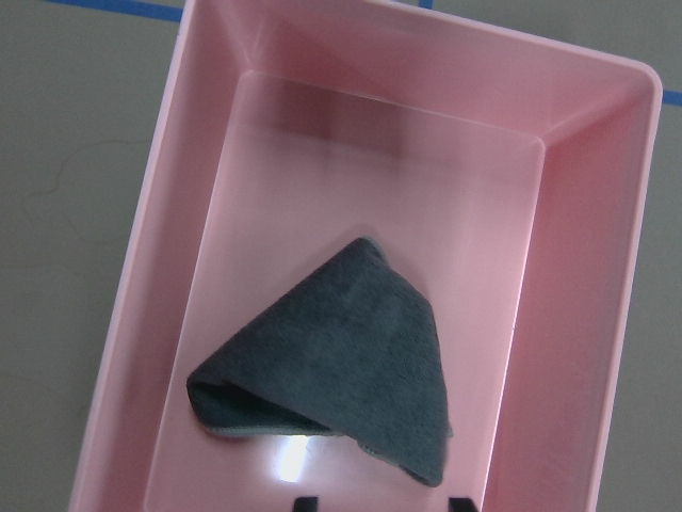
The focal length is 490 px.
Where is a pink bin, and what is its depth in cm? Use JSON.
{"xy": [484, 148], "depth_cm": 35.2}
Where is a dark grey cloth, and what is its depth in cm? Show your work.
Location: (339, 357)
Opposite edges: (313, 433), (360, 239)
Size in the image = √((360 − 313)² + (433 − 239)²) = 200 px
Actual size ≈ 12.9 cm
Distance from the camera = focal length × actual size / size in the image = 490 × 12.9 / 200 = 31.6 cm
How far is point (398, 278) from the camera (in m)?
0.33
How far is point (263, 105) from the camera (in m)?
0.34
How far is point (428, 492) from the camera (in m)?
0.34
